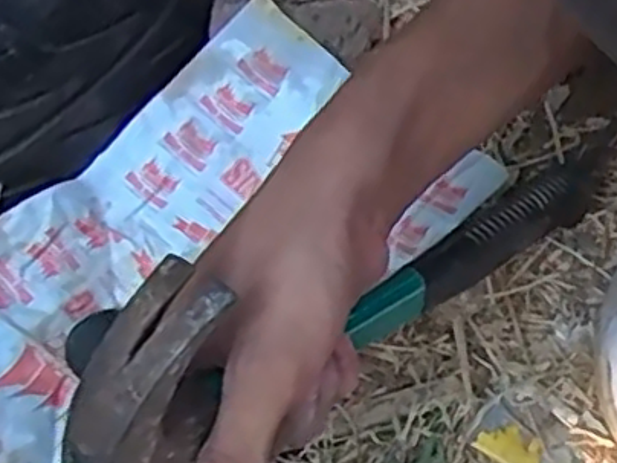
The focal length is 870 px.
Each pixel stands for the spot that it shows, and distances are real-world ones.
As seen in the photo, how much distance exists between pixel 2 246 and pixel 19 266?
0.53 inches

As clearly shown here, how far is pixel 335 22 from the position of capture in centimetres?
57.3

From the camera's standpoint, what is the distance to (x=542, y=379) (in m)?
0.447

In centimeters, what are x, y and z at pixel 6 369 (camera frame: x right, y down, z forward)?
(-15.3, 7.3, 47.8)

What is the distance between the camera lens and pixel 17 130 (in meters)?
0.494

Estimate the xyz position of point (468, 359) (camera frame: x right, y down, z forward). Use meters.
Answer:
(0.088, 0.070, 0.462)

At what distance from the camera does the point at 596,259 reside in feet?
1.619

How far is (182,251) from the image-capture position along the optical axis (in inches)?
21.18

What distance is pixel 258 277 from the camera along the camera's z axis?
28.6 centimetres

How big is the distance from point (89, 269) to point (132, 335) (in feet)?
0.843

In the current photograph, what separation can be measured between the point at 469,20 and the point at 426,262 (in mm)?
106

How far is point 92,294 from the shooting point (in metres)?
0.511

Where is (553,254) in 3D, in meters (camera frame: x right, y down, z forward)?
(0.147, 0.014, 0.499)

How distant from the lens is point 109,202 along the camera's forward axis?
1.786 feet

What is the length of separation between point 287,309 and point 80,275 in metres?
0.258

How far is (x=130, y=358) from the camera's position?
0.266 m
